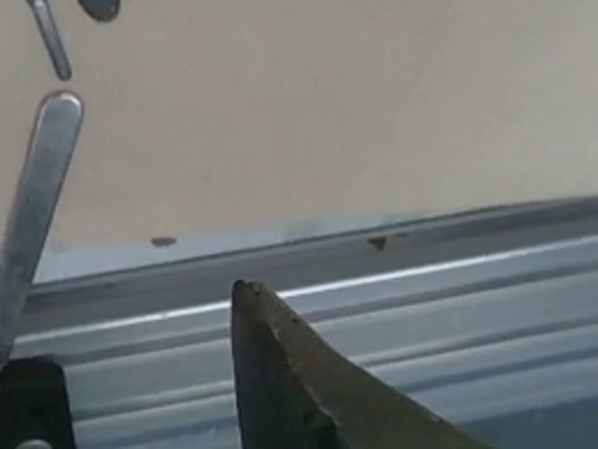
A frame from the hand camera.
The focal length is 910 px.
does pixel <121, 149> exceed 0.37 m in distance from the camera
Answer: nope
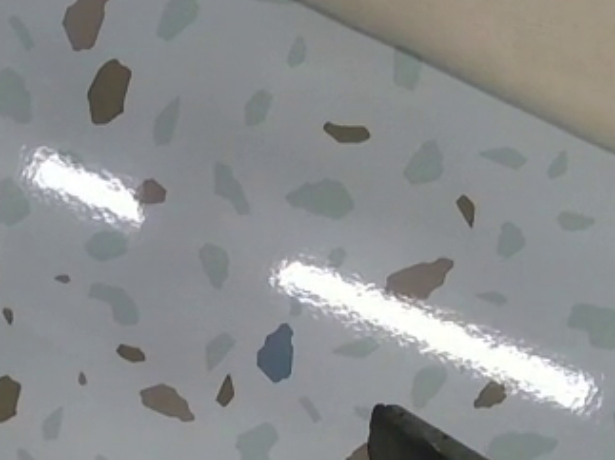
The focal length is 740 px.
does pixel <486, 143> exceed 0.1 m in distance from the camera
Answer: yep
